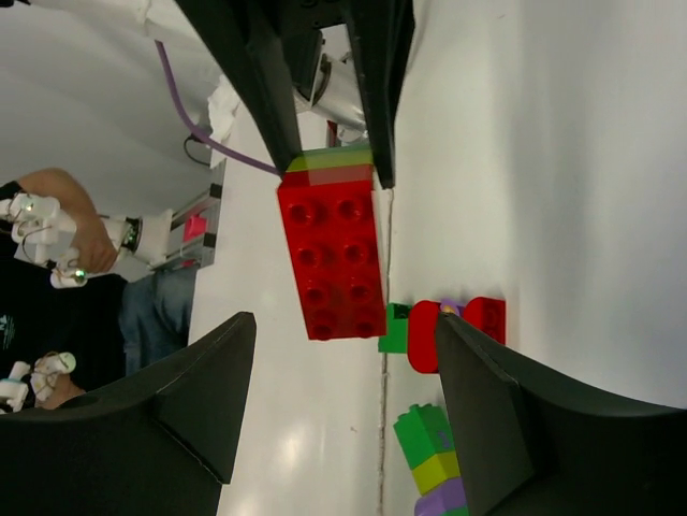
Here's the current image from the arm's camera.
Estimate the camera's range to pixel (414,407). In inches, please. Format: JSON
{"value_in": 13.5}
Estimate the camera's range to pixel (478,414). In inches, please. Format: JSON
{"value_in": 4.1}
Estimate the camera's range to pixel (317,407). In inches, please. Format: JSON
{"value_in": 20.0}
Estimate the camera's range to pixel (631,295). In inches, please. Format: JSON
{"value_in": 10.8}
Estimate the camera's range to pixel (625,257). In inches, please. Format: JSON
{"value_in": 11.0}
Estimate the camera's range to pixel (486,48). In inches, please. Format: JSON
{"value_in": 16.0}
